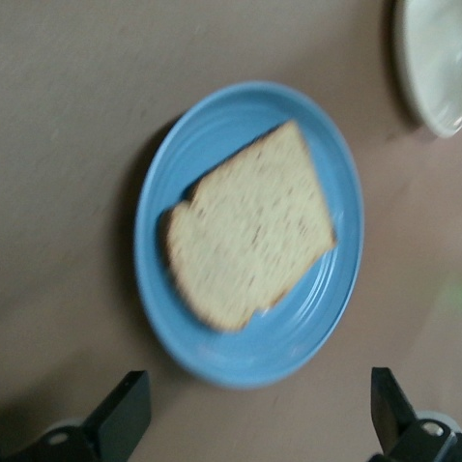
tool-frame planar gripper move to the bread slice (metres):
left 0.013; up 0.060
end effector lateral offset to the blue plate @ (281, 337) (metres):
right 0.007
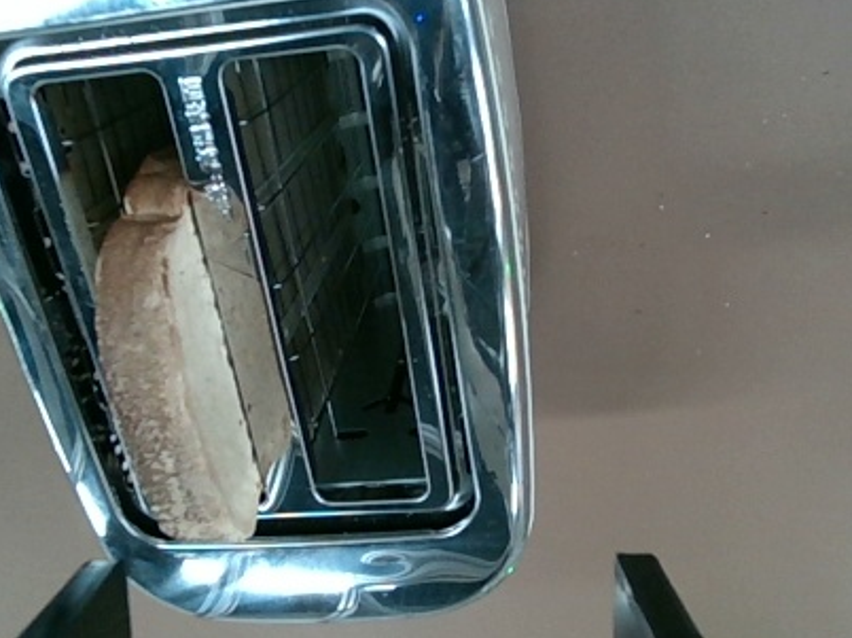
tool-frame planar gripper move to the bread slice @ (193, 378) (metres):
left 0.048; up 0.031
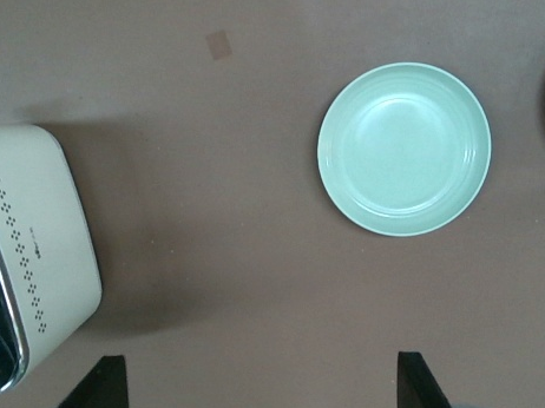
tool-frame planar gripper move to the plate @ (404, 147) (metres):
right 0.140; up 0.080
